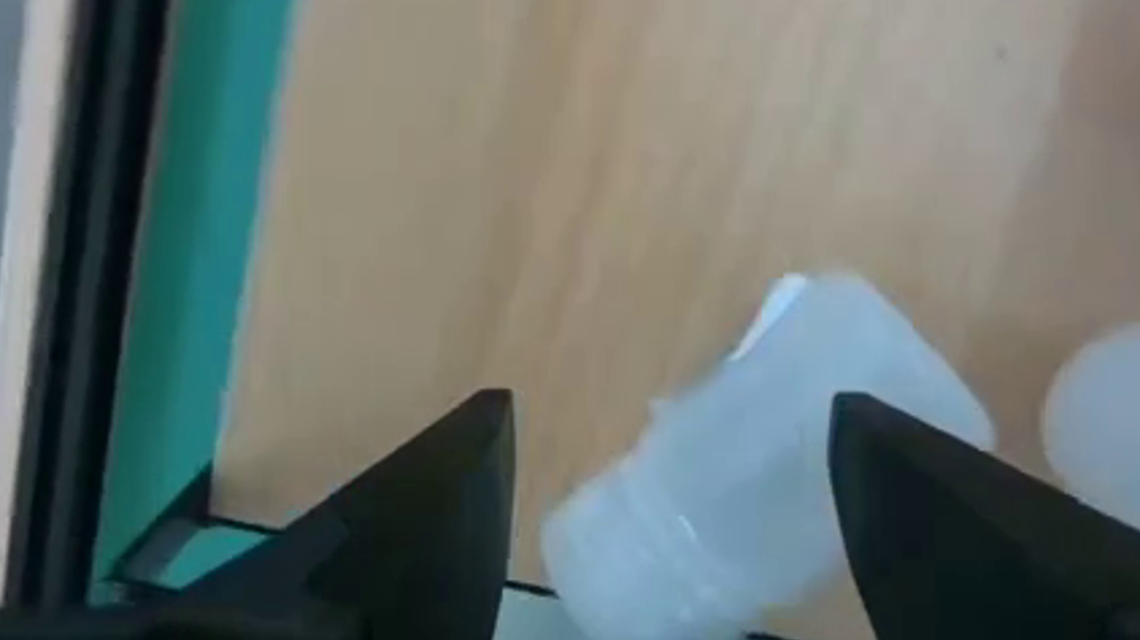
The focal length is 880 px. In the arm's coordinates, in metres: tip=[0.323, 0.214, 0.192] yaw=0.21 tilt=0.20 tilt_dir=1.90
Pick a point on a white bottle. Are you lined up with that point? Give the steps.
White bottle: at (752, 484)
Spot straight below the gripper: (663, 356)
Error right in the picture ≈ 0.013 m
Error up in the picture ≈ -0.018 m
Picture right, in the arm's axes = (cos(yaw), sin(yaw)) = (cos(0.21), sin(0.21)) = (0.978, 0.208)
Picture up, in the arm's axes = (-sin(yaw), cos(yaw)) = (-0.208, 0.978)
Move = error right * picture right + error up * picture up = 0.013 * (0.978, 0.208) + (-0.018) * (-0.208, 0.978) = (0.016, -0.015) m
New position = tip + move = (0.323, 0.214) + (0.016, -0.015) = (0.339, 0.199) m
Distance to move = sqrt(0.016^2 + (-0.015)^2) = 0.022 m
Lined up (within 0.02 m)? 0.022 >= 0.02, so no
